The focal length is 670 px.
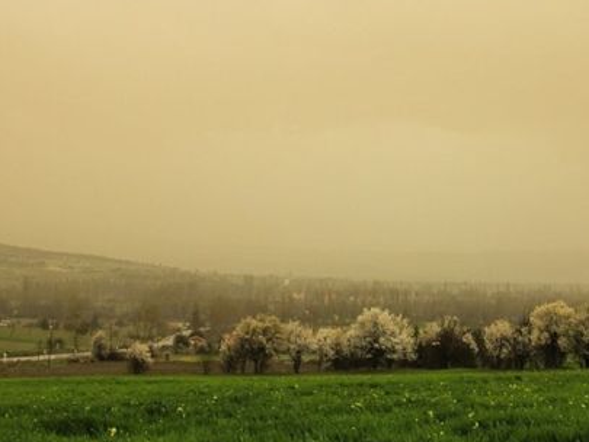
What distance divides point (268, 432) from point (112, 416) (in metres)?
4.28

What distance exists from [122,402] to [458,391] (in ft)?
28.1

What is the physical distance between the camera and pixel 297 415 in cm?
1137

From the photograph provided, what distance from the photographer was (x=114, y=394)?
21.7m

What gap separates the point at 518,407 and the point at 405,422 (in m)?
2.98

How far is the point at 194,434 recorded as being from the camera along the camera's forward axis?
28.6ft

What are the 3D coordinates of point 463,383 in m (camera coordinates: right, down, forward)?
(6.27, 6.03, 24.47)

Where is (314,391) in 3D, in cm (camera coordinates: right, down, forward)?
(58, 476, 1865)

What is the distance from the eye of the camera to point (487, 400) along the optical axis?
43.4ft

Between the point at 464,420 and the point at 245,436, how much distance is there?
10.8 feet

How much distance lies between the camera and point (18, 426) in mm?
10810

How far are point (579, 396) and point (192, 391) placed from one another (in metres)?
12.3

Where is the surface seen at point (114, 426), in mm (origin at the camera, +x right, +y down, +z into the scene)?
(-2792, 3217, 10689)

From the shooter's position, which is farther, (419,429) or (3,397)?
(3,397)

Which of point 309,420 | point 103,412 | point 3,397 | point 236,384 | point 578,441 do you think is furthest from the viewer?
point 236,384

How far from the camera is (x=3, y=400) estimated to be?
1994 centimetres

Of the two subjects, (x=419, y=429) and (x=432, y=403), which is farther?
(x=432, y=403)

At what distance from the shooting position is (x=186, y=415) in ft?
40.0

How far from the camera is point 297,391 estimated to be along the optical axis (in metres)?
18.9

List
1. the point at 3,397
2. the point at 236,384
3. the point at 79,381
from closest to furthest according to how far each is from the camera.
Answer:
the point at 3,397
the point at 236,384
the point at 79,381

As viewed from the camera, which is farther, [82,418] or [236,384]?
[236,384]

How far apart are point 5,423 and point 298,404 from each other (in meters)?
5.28

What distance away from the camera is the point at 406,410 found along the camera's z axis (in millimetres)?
11442
